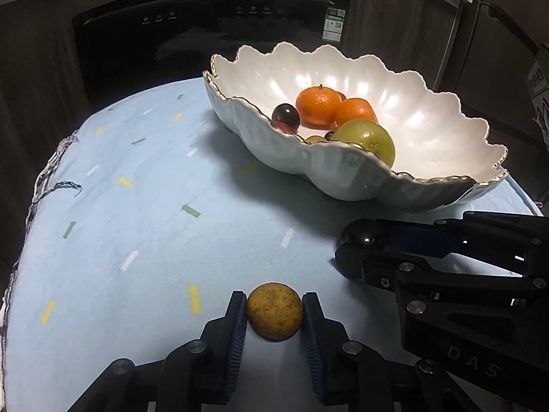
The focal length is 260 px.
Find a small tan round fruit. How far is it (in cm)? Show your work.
Pixel: (273, 305)
Opposite edges: (274, 282), (274, 340)
Size in pixels = 340 − 282 = 58 px
Real size ≈ 2.6 cm
Depth = focal length × real size / size in pixels = 260 × 2.6 / 58 = 11.7 cm
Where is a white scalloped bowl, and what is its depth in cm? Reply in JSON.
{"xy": [447, 162], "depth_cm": 20.5}
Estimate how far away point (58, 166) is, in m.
0.18
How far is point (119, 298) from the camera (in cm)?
11.8
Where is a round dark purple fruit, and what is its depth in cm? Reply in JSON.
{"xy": [285, 113], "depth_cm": 20.5}
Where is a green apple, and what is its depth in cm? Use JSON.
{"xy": [363, 132], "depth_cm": 15.3}
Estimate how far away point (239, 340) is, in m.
0.10
